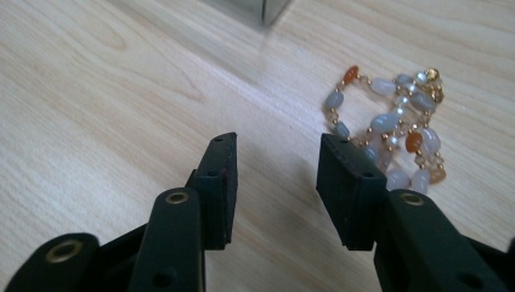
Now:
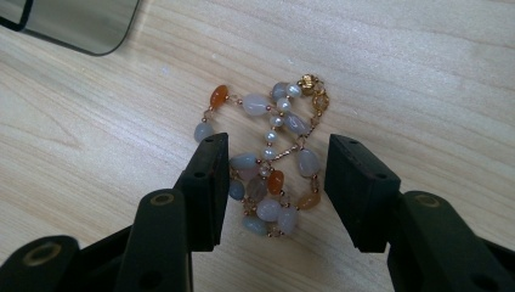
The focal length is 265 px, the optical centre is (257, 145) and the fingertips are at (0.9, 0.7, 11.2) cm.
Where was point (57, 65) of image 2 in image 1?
[202, 32]
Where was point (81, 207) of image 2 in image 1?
[188, 160]
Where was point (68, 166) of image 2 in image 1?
[186, 117]
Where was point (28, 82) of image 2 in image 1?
[169, 41]
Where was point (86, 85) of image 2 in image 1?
[225, 52]
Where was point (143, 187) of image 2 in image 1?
[262, 148]
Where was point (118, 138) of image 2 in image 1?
[245, 98]
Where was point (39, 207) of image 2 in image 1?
[140, 154]
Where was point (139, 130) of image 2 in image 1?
[267, 95]
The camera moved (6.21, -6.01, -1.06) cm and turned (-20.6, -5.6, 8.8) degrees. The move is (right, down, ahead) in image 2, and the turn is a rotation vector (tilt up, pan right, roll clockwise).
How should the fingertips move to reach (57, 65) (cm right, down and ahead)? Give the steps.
Same point in image 1: (202, 32)
Lens distortion: small
With the camera's turn undone = (202, 32) rotated by (20.6, 5.6, -8.8) degrees = (189, -92)
Disparity in y = -92 − 65 = -157 px
Pixels from centre = -92 − 145 = -237 px
Depth = (focal length × move down − pixels from centre × move ahead) / disparity = (265 × (-6.01) − (-237) × (-1.06)) / (-157) = (-1592.65 − 251.22) / (-157) = -1843.87 / (-157) = 11.7 cm
Right of the camera = (x − centre x) × depth / focal length = (57 − 257) × 11.7 / 265 = -8.8 cm
Down from the camera = (y − centre y) × depth / focal length = (65 − 145) × 11.7 / 265 = -3.5 cm
From the fingertips = (right, down, depth) − fingertips = (-8.8, -3.5, 11.7) − (0.9, 0.7, 11.2) = (-9.7, -4.2, 0.5) cm
Would the fingertips close on that exact spot? no
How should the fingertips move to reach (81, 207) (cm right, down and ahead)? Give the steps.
Same point in image 1: (188, 160)
Lens distortion: small
With the camera's turn undone = (188, 160) rotated by (20.6, 5.6, -8.8) degrees = (209, 72)
Disparity in y = 72 − 207 = -135 px
Pixels from centre = 72 − 145 = -73 px
Depth = (focal length × move down − pixels from centre × move ahead) / disparity = (265 × (-6.01) − (-73) × (-1.06)) / (-135) = (-1592.65 − 77.38) / (-135) = -1670.03 / (-135) = 12.4 cm
Right of the camera = (x − centre x) × depth / focal length = (81 − 257) × 12.4 / 265 = -8.2 cm
Down from the camera = (y − centre y) × depth / focal length = (207 − 145) × 12.4 / 265 = 2.9 cm
From the fingertips = (right, down, depth) − fingertips = (-8.2, 2.9, 12.4) − (0.9, 0.7, 11.2) = (-9.1, 2.2, 1.2) cm
Would the fingertips close on that exact spot? no
